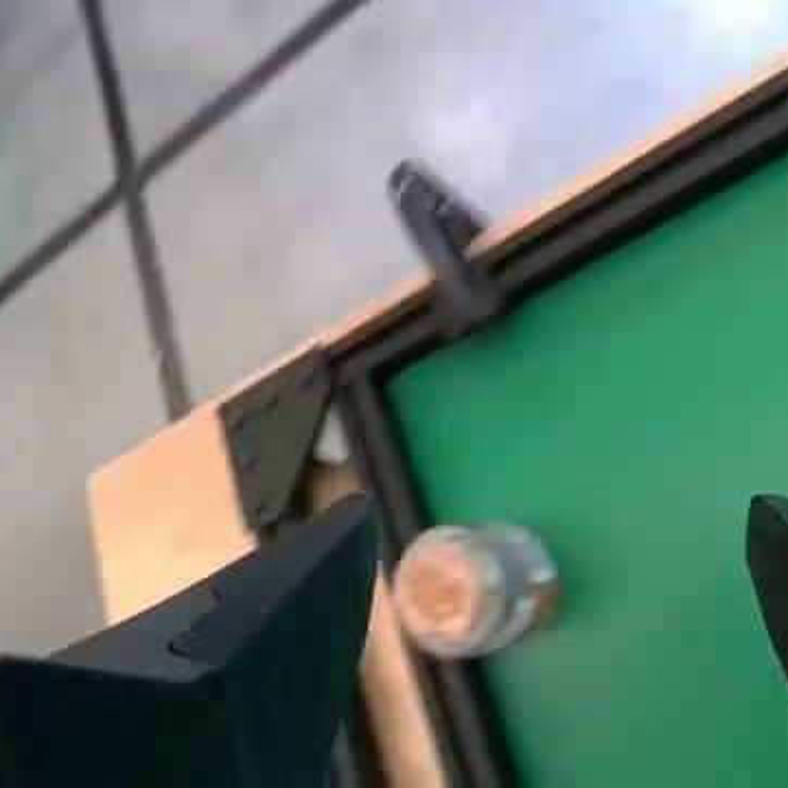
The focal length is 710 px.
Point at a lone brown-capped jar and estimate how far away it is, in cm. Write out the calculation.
Location: (469, 587)
Edge pixels: (476, 524), (476, 655)
Apparent span = 655 - 524 = 131 px
Real span ≈ 4.1 cm
Distance = focal length * real span / apparent span = 710 * 4.1 / 131 = 22.2 cm
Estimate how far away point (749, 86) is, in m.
0.24
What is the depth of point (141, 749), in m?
0.05
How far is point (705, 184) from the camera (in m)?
0.24
